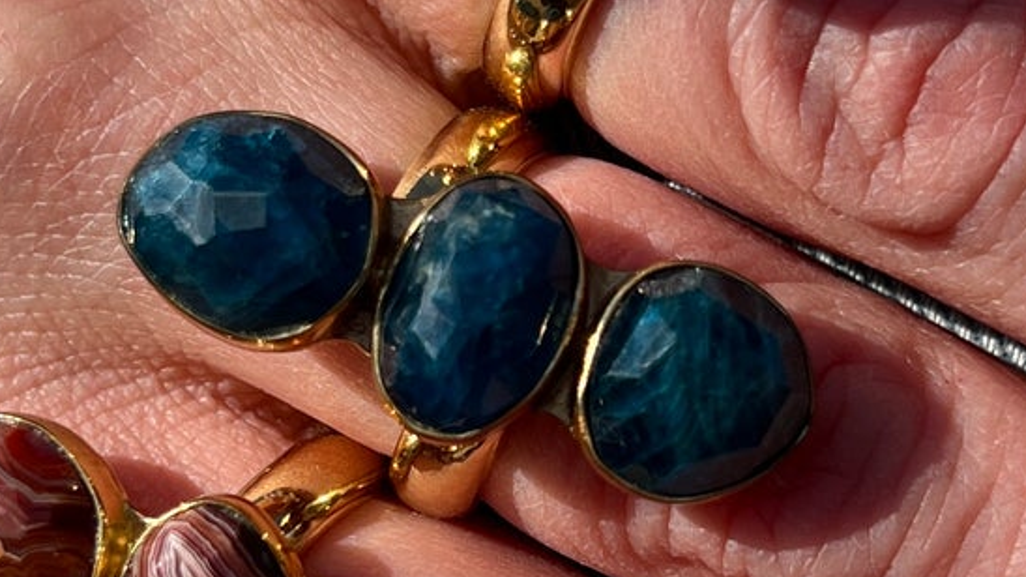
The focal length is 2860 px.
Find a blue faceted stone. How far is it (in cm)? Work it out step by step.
Location: (476, 304)
Edge pixels: (425, 435), (523, 182)
Size in the image = sqrt((523 - 425)^2 + (435 - 182)^2) = 271 px
Real size ≈ 1.4 cm
Distance from the camera = focal length * real size / size in the image = 2860 * 1.4 / 271 = 14.8 cm
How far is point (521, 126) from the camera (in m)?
0.164
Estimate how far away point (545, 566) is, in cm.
16.2
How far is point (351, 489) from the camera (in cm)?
16.2
